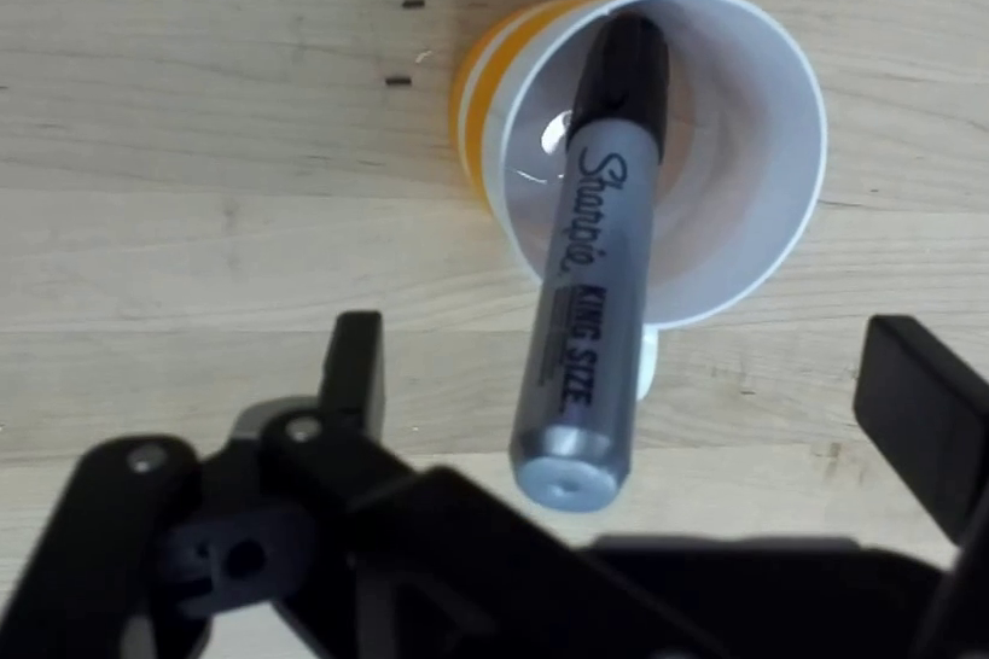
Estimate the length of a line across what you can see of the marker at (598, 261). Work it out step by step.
Physical size: about 2.0 cm
Opposite edges: (548, 254), (649, 269)
Size in the image = sqrt((649 - 548)^2 + (269 - 254)^2) = 102 px
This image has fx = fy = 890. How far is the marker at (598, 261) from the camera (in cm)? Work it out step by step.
Depth = focal length * physical size / size in the image = 890 * 2.0 / 102 = 17.5 cm
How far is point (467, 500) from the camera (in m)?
0.094
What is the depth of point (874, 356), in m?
0.156
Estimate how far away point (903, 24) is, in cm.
27.4
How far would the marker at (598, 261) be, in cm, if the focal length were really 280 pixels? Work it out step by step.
Depth = focal length * physical size / size in the image = 280 * 2.0 / 102 = 5.5 cm
